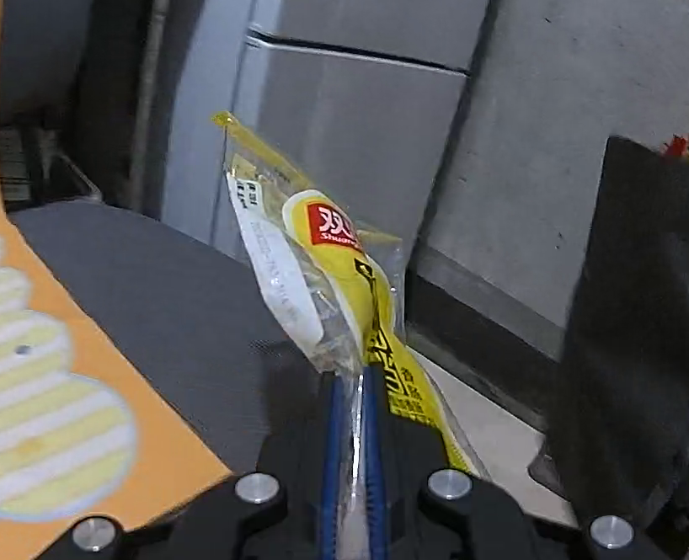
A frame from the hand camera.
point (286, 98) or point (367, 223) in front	point (286, 98)
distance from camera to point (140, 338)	28.8 cm
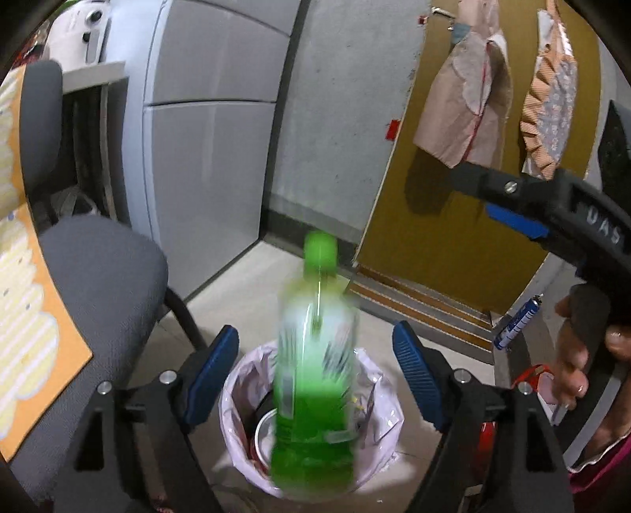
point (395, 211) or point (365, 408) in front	point (365, 408)
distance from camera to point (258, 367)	37.2 cm
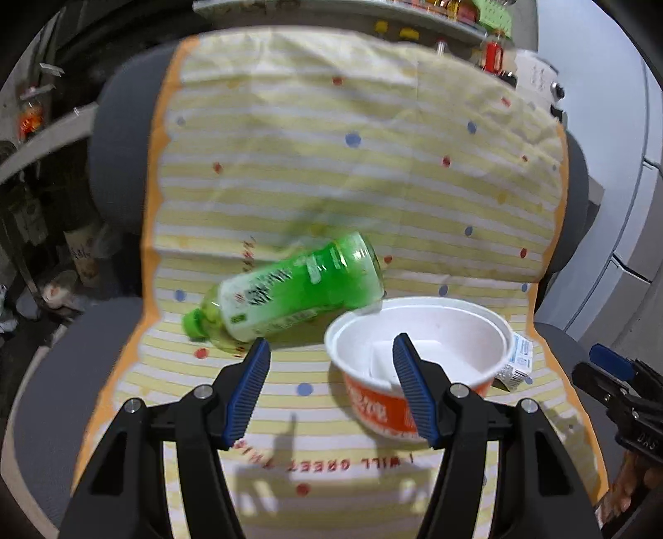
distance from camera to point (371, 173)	23.4 cm
